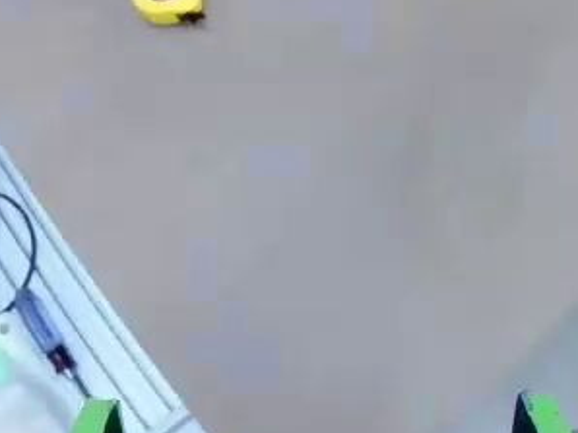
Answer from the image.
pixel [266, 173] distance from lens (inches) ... 21
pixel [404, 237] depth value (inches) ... 21
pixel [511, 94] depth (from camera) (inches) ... 21
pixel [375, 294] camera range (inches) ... 20
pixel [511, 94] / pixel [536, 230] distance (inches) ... 4
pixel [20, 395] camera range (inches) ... 24
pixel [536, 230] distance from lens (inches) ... 20
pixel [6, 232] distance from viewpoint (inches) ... 27
